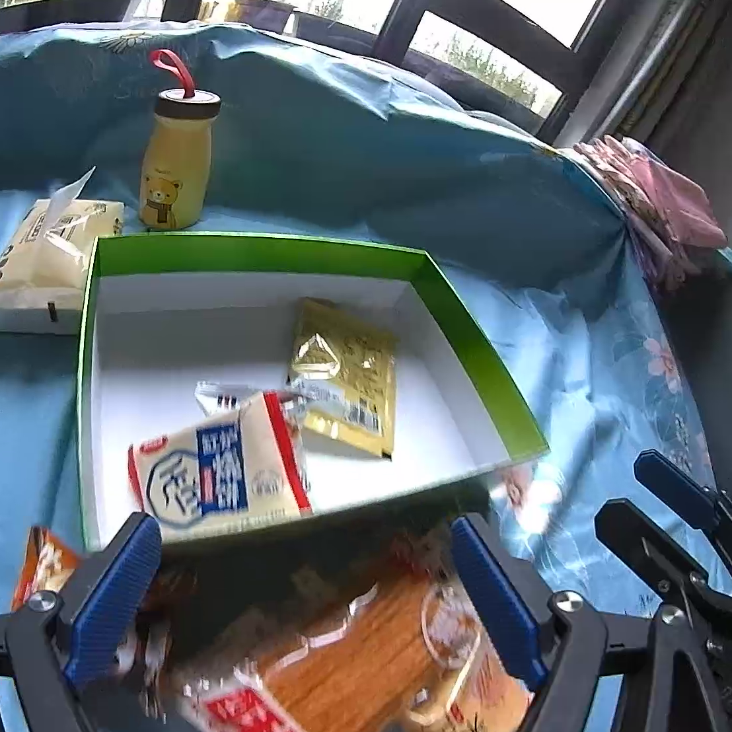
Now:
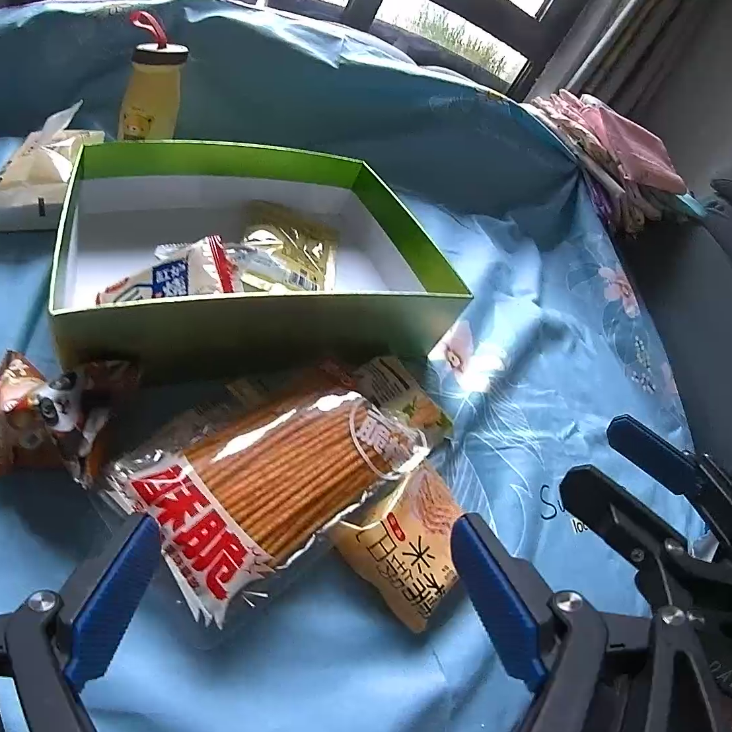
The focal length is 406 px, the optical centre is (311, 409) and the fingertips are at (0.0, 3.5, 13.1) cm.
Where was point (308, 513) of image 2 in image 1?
[379, 716]
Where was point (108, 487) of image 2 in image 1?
[177, 705]
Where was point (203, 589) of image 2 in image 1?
out of view
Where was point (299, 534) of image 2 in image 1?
out of view
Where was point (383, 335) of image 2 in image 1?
[453, 497]
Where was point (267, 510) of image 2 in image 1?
[342, 723]
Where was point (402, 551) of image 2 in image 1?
out of view
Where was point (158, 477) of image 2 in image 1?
[232, 700]
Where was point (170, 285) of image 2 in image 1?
[220, 460]
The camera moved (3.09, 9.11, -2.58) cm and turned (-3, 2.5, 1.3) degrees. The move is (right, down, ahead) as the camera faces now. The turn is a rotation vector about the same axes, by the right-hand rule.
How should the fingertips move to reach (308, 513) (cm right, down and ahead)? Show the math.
Same point in image 1: (379, 716)
Lens distortion: too large to triangulate
Depth by eye ≈ 18.7 cm
Right of the camera = (x - centre x) * depth / focal length = (308 - 311) * 18.7 / 406 = -0.1 cm
Down from the camera = (y - centre y) * depth / focal length = (513 - 409) * 18.7 / 406 = 4.8 cm
Offset = (right, down, depth) - fingertips = (-0.1, 4.8, 18.7) - (0.0, 3.5, 13.1) = (-0.1, 1.3, 5.6) cm
If I closed now, would that point be between the fingertips? no
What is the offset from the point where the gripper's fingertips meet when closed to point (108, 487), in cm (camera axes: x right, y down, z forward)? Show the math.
Same point in image 1: (177, 705)
Lens distortion: too large to triangulate
Depth by eye ≈ 16.8 cm
Right of the camera ≈ -9.3 cm
Down from the camera ≈ 3.6 cm
Offset = (right, down, depth) - fingertips = (-9.3, 3.6, 16.8) - (0.0, 3.5, 13.1) = (-9.3, 0.1, 3.7) cm
If I closed now, would that point be between the fingertips? no
